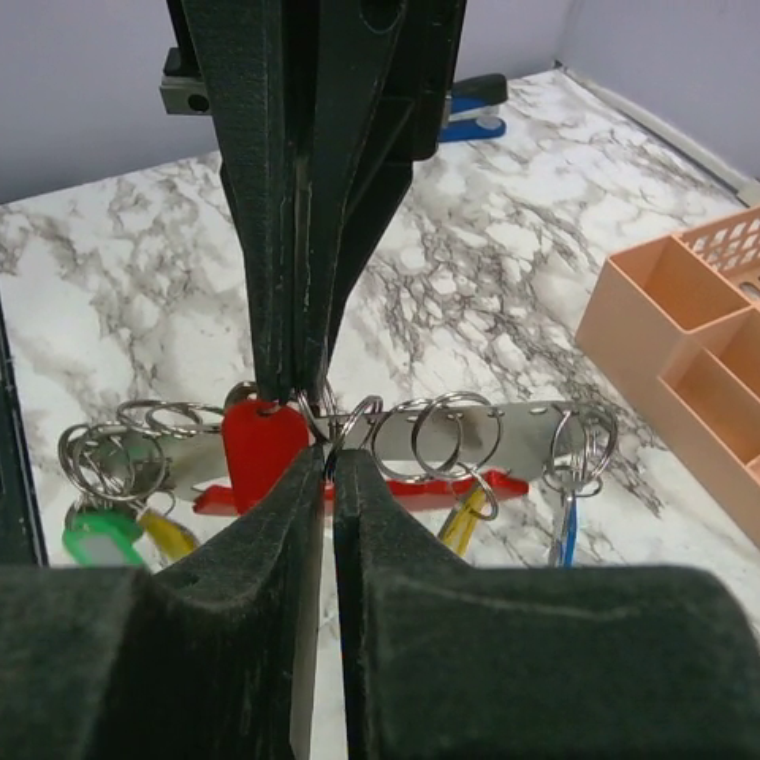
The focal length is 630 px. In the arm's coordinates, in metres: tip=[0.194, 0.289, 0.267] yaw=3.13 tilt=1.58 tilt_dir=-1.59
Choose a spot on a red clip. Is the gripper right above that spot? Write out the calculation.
Red clip: pixel (265, 434)
Where the gripper would land: (336, 710)
Error right in the image ≈ -0.016 m
Error up in the image ≈ 0.006 m
Image right, in the arm's axes = (cos(yaw), sin(yaw)) = (cos(3.13), sin(3.13)) = (-1.000, 0.012)
Image up, in the arm's axes = (-sin(yaw), cos(yaw)) = (-0.012, -1.000)
Move = error right × image right + error up × image up = -0.016 × (-1.000, 0.012) + 0.006 × (-0.012, -1.000) = (0.016, -0.006) m
New position = tip + move = (0.194, 0.289) + (0.016, -0.006) = (0.210, 0.283) m
Distance to move = √(0.016² + (-0.006)²) = 0.017 m
Lined up (within 0.02 m)? 0.017 < 0.02, so yes
